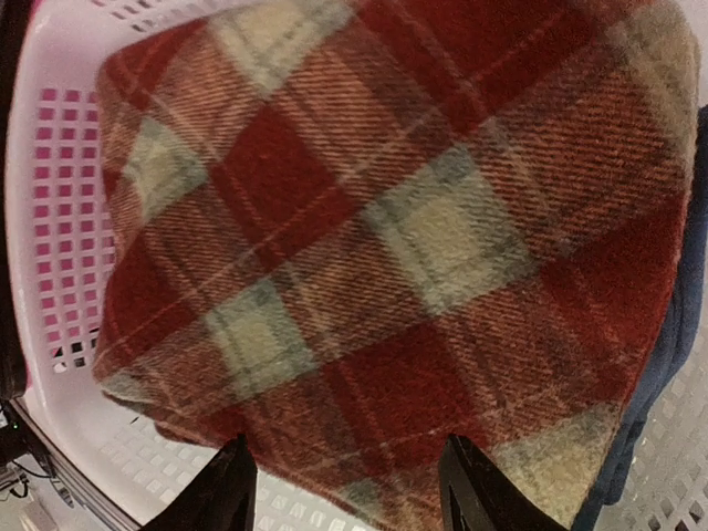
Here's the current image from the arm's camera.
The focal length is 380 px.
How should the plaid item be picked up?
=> Pinch a loose fold or edge of the fabric and lift it slowly so it doesn't snag.
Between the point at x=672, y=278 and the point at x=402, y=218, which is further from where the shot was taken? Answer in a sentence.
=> The point at x=402, y=218 is deeper.
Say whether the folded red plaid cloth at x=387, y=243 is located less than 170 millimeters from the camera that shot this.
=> Yep.
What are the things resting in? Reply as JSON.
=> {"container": "basket", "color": "white", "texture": "perforated with small holes"}
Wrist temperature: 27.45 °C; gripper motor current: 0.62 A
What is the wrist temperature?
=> The wrist temperature is 27.45 °C.
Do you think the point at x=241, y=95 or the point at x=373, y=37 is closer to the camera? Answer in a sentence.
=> The point at x=373, y=37 sits closer.
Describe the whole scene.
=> A red, brown and cream plaid cloth fills most of the view, lying in a white basket with many small holes. Some dark blue fabric shows along the right side. Two black gripper fingers reach in from the bottom edge.
